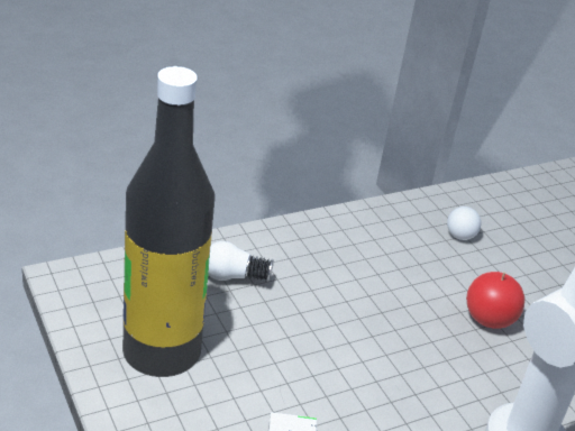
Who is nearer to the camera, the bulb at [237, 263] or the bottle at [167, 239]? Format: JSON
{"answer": "bottle"}
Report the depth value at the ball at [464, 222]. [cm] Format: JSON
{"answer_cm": 108.5}
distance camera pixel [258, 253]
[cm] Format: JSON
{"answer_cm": 104.7}
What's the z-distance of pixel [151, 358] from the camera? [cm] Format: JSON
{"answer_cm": 86.9}
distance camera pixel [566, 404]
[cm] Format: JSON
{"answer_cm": 79.0}
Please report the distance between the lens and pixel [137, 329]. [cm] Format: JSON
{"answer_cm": 85.4}
